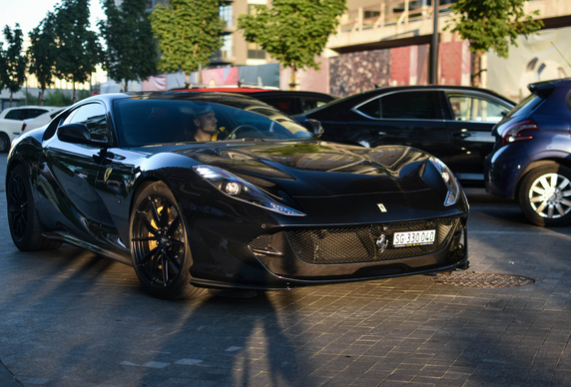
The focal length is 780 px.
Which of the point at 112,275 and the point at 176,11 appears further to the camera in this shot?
the point at 176,11

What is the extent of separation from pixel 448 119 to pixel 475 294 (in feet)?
19.2

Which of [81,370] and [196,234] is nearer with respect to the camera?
[81,370]

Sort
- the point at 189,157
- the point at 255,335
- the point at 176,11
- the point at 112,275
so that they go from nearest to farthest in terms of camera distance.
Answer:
1. the point at 255,335
2. the point at 189,157
3. the point at 112,275
4. the point at 176,11

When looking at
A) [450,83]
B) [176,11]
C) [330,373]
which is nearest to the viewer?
[330,373]

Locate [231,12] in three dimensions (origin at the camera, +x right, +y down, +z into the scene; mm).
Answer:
(-4886, -16271, 69753)

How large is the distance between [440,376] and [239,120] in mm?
3134

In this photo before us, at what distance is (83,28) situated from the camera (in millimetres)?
53617

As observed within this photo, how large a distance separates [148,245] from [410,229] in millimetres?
1734

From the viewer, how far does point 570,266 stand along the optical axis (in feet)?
20.2

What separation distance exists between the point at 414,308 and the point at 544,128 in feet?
14.5

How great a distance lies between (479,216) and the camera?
9360 mm

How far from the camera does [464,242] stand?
5207 millimetres

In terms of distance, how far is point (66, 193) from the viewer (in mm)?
6134

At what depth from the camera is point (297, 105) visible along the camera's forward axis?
12.8 metres

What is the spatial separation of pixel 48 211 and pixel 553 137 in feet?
17.4

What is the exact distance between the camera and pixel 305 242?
4.51m

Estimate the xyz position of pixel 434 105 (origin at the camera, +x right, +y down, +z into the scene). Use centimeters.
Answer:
(207, -122, 1076)

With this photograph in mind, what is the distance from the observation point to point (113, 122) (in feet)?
19.0

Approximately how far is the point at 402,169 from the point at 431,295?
0.87 meters

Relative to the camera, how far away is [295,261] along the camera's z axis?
449 cm

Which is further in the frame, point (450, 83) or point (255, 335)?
point (450, 83)

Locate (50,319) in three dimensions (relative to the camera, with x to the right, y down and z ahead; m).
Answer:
(-1.40, 0.75, 4.60)
